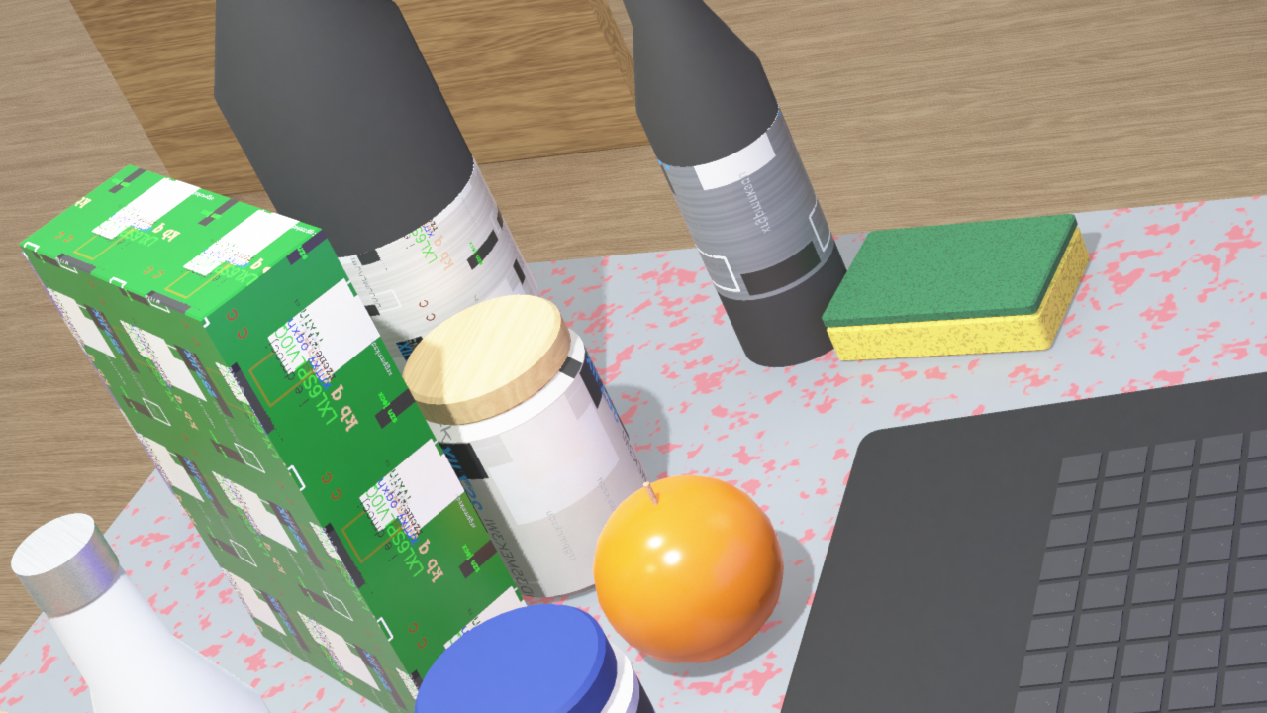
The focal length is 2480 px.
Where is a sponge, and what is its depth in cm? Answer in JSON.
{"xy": [957, 289], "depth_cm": 110.3}
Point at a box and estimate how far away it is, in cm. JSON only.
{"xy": [277, 426], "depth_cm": 93.5}
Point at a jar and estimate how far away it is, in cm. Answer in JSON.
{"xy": [527, 437], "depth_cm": 102.5}
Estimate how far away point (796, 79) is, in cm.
298.3
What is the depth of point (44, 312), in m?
3.281
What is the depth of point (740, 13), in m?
3.193
